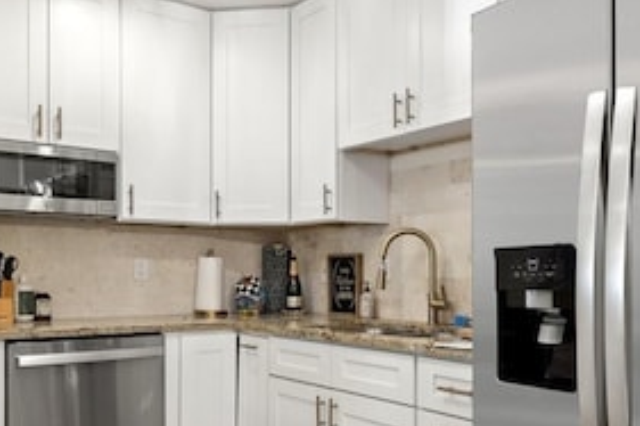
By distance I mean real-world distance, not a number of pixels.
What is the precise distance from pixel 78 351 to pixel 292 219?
1224 mm

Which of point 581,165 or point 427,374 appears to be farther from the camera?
point 427,374

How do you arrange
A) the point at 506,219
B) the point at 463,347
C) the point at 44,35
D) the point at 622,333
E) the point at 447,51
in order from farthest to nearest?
the point at 44,35, the point at 447,51, the point at 463,347, the point at 506,219, the point at 622,333

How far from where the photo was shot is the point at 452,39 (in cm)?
282

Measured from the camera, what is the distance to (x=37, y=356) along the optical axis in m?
2.94

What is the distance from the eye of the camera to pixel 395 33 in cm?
313

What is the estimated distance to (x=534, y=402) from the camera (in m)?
1.63

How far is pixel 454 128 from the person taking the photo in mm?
2953

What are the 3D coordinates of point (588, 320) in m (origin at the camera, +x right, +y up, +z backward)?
(0.55, -0.22, -1.46)

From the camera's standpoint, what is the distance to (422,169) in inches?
136

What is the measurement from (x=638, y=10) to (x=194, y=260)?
2988mm

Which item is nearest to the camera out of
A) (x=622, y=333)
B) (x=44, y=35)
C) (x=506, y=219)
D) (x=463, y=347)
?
(x=622, y=333)

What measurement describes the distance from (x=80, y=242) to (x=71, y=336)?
0.84m

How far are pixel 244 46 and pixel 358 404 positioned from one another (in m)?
2.02

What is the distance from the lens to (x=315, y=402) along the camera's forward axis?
2892 millimetres

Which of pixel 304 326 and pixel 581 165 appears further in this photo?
pixel 304 326

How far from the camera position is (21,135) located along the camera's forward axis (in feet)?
10.8

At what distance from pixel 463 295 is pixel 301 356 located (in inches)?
29.4

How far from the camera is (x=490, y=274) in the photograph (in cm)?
179

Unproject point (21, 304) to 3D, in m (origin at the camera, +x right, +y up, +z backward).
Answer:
(-1.35, -0.42, -3.41)

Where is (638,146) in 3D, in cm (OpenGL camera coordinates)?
(63, 13, -145)

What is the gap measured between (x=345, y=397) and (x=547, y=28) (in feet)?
5.12

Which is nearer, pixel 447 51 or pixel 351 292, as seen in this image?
pixel 447 51
